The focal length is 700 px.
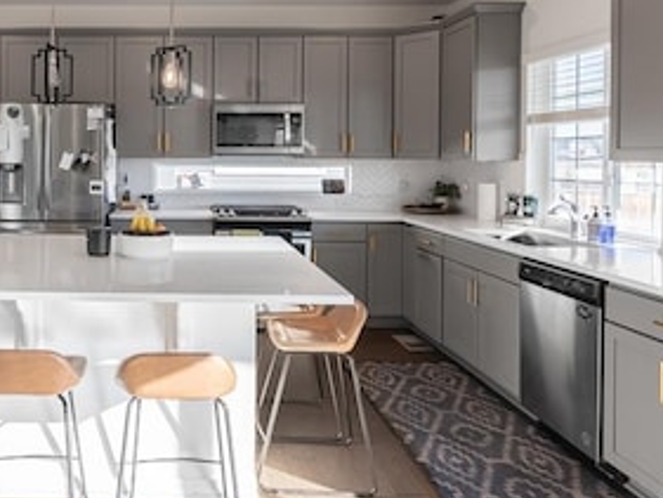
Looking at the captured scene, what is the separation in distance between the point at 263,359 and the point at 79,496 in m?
2.06

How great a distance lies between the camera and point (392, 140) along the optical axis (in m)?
6.02

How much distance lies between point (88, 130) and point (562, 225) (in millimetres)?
3278

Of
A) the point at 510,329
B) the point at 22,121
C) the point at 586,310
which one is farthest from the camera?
the point at 22,121

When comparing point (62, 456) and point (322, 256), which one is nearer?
point (62, 456)

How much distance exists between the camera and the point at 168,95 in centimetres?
314

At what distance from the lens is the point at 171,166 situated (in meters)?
5.95

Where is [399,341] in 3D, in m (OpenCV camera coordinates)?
(0.45, 0.65, 5.51)

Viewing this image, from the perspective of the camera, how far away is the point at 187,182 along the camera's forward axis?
598cm

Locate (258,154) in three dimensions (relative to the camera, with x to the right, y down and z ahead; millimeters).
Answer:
(-620, -791, 5814)

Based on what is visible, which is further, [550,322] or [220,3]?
[220,3]

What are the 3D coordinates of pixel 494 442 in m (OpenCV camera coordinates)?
(0.71, 0.89, 3.71)

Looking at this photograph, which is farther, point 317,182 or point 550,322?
point 317,182

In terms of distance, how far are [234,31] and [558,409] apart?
3.64 metres

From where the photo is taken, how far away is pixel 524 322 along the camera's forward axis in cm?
386

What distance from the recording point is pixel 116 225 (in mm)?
5273

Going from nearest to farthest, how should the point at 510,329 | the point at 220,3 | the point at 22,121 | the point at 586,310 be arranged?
the point at 586,310 → the point at 510,329 → the point at 22,121 → the point at 220,3

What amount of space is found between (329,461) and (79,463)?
116 centimetres

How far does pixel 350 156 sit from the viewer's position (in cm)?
600

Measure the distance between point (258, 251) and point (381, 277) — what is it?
2610 mm

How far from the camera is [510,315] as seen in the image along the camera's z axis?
160 inches

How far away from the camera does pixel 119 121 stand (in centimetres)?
554

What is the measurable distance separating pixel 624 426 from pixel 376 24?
404 cm
